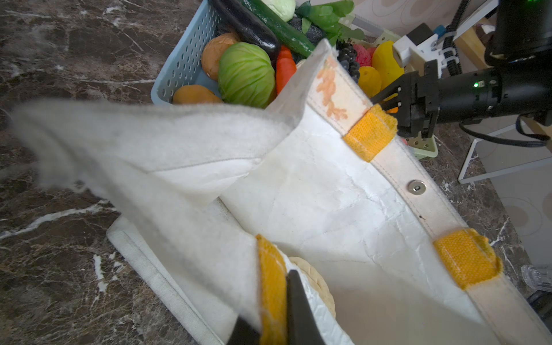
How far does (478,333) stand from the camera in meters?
0.168

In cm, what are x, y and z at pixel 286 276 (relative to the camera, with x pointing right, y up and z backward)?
(0.5, -4.0, -8.1)

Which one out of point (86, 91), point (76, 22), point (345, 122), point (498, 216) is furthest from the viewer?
point (498, 216)

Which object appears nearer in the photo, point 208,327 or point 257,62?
point 208,327

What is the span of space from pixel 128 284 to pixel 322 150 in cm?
25.6

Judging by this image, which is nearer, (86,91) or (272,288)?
(272,288)

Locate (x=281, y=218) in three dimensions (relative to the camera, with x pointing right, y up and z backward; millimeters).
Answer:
(11, -56, -254)

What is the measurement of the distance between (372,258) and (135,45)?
1.515 ft

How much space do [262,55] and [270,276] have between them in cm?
27.4

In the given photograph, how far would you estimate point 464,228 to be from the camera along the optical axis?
17.1cm

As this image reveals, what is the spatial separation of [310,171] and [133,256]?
8.75 inches

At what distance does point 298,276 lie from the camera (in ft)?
0.269

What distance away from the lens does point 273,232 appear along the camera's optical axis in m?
0.264

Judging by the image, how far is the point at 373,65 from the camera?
0.415 m

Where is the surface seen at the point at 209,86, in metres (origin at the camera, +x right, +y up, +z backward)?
(-0.109, 0.137, -0.329)

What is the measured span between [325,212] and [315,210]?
0.040 feet

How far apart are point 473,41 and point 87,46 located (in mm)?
676

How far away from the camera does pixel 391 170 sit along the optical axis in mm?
177

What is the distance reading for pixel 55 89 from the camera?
0.257m

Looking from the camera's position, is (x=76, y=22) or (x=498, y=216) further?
(x=498, y=216)

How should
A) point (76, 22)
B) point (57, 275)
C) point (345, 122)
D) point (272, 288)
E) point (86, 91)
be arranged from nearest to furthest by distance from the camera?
point (272, 288)
point (345, 122)
point (57, 275)
point (86, 91)
point (76, 22)

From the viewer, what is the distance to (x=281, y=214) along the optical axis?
0.252m

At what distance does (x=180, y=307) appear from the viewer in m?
0.225
